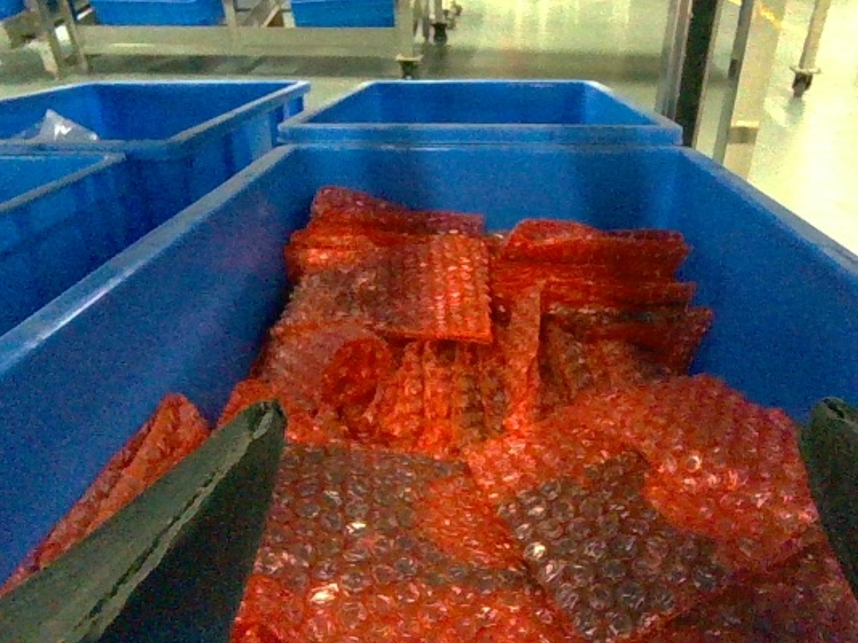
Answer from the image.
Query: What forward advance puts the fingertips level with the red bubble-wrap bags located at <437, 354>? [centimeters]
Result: 22.5 cm
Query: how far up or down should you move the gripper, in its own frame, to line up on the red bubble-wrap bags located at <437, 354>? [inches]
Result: down 6.3 in
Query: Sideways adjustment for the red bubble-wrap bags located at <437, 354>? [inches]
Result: left 1.5 in
